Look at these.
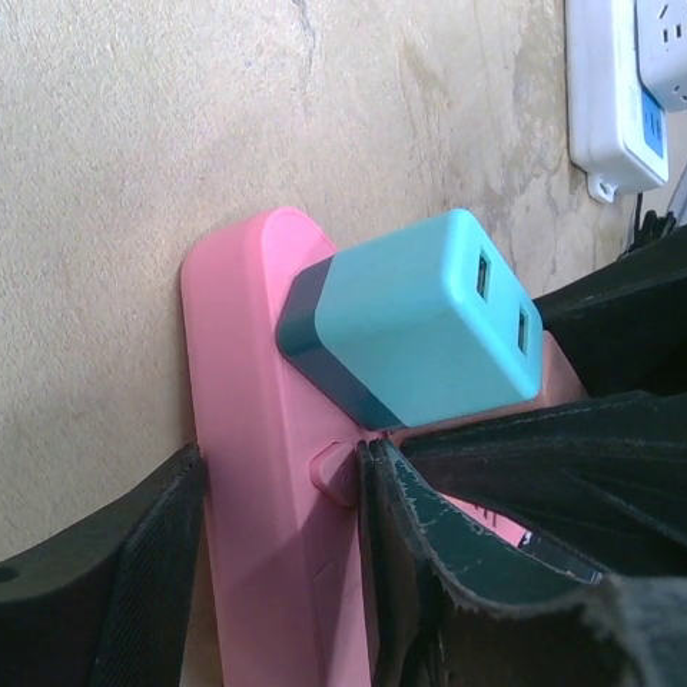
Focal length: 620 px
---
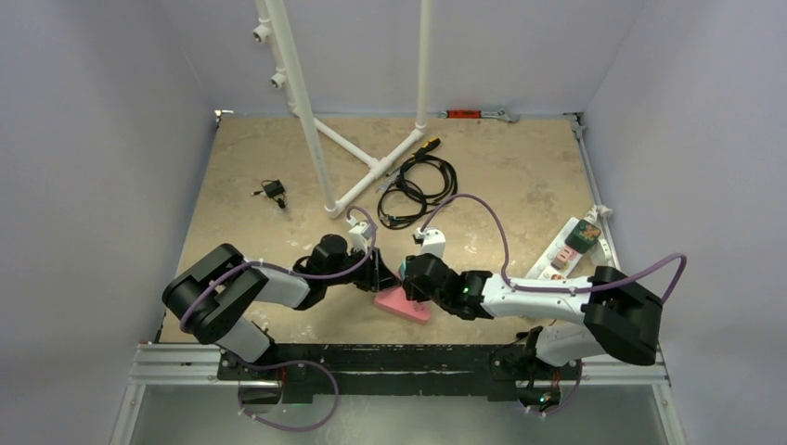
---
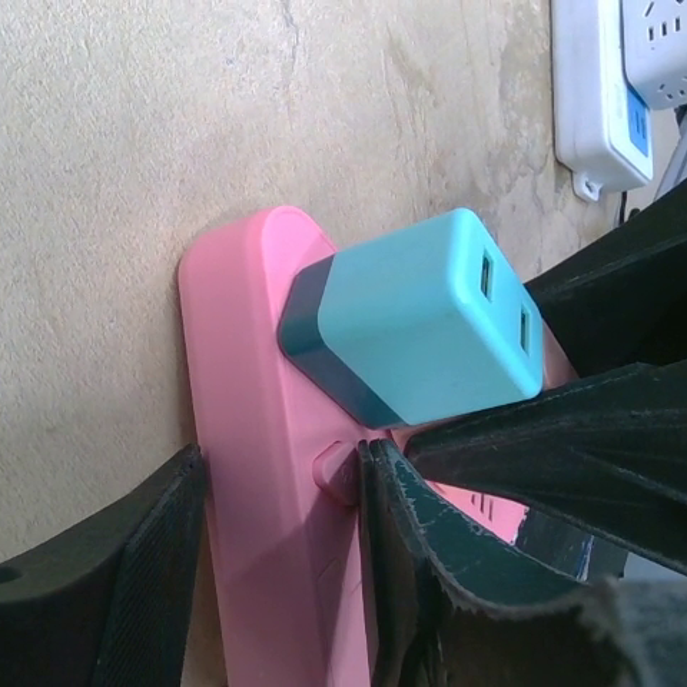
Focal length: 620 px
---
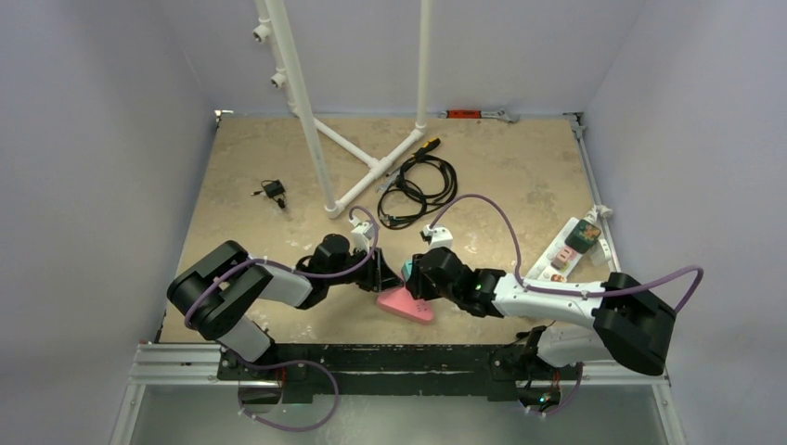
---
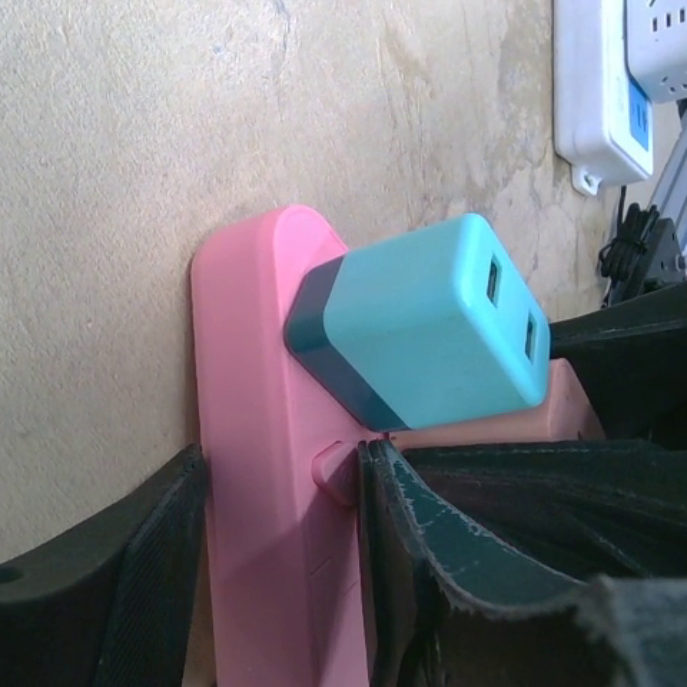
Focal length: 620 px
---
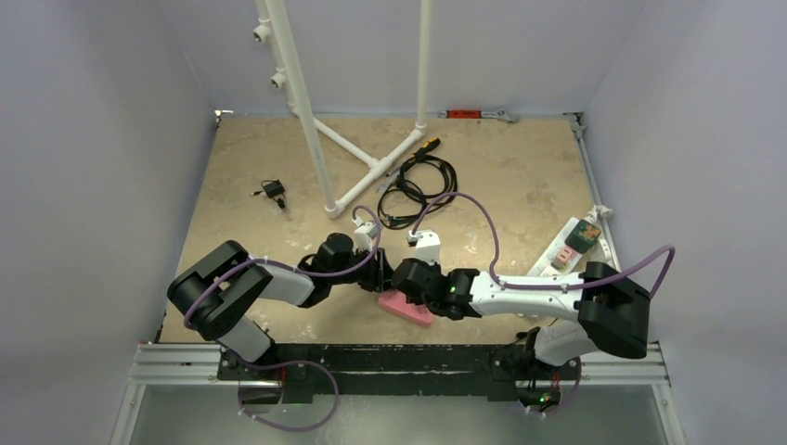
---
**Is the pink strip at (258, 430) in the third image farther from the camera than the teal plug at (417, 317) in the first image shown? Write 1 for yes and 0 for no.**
1

